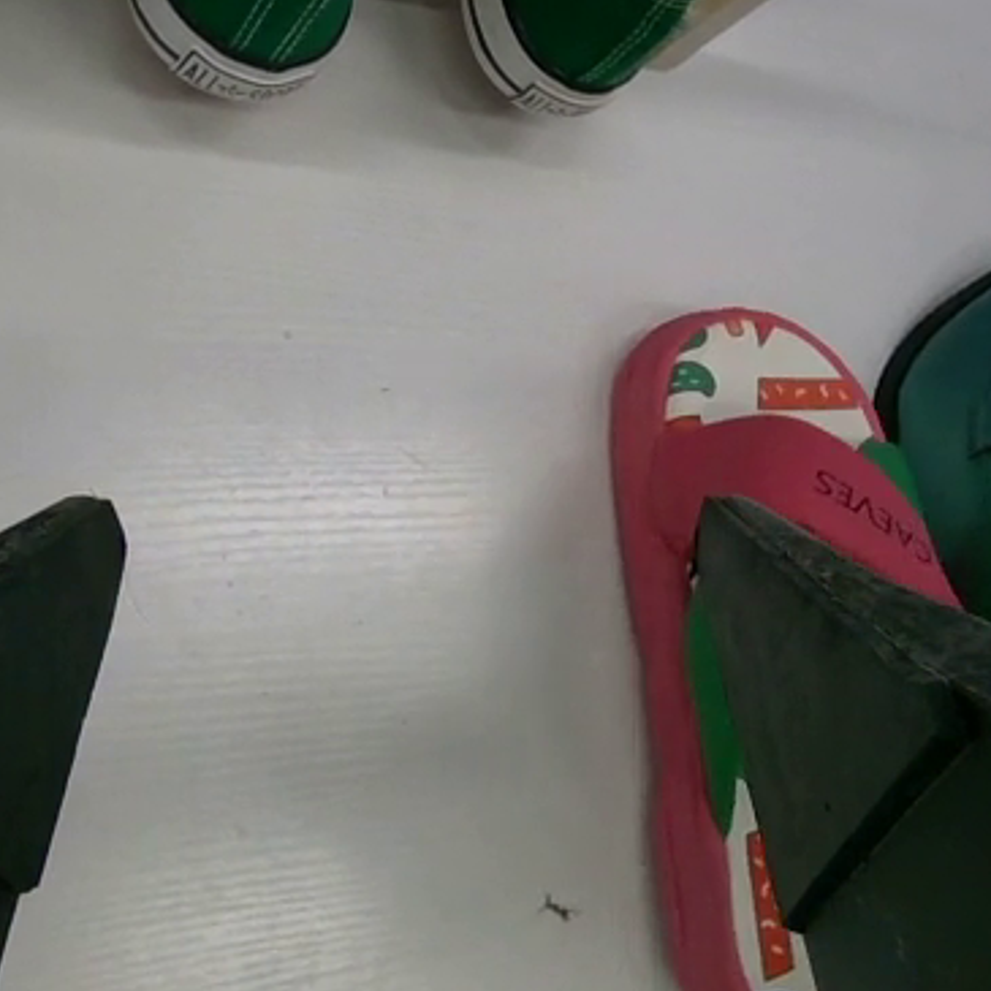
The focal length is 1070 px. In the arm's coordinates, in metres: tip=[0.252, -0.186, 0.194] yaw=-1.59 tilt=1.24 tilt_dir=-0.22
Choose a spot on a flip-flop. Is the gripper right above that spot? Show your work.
Flip-flop: pixel (739, 403)
Going straight down, the gripper lands at: (107, 625)
Offset right in the image ≈ 0.218 m
Offset up in the image ≈ 0.086 m
Image right, in the arm's axes = (cos(yaw), sin(yaw)) = (cos(-1.59), sin(-1.59)) = (-0.019, -1.000)
Image up, in the arm's axes = (-sin(yaw), cos(yaw)) = (1.000, -0.019)
Move = offset right × image right + offset up × image up = 0.218 × (-0.019, -1.000) + 0.086 × (1.000, -0.019) = (0.082, -0.220) m
Target = tip + move = (0.252, -0.186) + (0.082, -0.220) = (0.334, -0.406) m
Distance to move = √(0.082² + (-0.220)²) = 0.235 m
Lined up (within 0.02 m)? 0.235 ≥ 0.02, so no
